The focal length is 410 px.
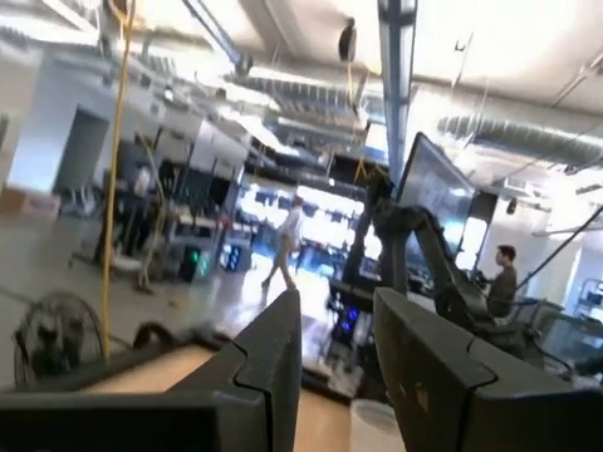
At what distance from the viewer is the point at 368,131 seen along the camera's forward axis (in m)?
5.271

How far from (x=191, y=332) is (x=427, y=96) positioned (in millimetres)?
3687

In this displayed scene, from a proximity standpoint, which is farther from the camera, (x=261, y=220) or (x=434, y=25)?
(x=261, y=220)

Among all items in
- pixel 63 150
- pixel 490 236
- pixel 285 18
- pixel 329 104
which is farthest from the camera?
pixel 63 150

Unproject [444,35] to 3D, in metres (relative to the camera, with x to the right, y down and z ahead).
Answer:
(1.135, -1.514, 3.241)

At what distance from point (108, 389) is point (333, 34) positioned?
12.307 feet

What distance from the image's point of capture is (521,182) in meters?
4.998

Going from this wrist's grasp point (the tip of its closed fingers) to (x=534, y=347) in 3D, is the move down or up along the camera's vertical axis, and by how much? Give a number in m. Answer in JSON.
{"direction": "down", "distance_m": 0.156}

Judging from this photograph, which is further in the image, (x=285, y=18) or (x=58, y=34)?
(x=58, y=34)

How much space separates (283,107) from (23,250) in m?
3.489

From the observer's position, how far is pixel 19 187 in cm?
525.1

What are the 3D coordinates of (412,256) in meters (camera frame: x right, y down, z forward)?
(0.239, 0.066, 0.878)

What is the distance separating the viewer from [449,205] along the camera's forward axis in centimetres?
163.5

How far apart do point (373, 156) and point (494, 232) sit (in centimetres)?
180.9

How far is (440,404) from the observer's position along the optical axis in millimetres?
68

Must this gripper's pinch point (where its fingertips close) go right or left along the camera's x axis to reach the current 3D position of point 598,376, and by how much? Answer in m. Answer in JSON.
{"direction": "right", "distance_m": 0.470}

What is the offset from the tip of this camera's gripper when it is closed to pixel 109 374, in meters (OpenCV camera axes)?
(-0.286, 0.195, 0.469)

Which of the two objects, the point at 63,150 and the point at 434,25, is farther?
the point at 63,150

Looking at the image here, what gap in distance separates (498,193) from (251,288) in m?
3.308

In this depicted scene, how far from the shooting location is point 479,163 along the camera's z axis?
485.3cm

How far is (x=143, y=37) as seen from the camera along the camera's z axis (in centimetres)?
448.2

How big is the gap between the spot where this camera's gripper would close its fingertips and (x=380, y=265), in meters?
0.723

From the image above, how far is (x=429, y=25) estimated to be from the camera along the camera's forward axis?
3.182m

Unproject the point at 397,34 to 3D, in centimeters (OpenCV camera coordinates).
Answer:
(66.8, -133.0, 283.0)

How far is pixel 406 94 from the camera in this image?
3.517 metres

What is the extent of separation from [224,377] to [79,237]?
6265mm

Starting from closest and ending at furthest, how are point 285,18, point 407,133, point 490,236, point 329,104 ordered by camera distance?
point 285,18 < point 407,133 < point 329,104 < point 490,236
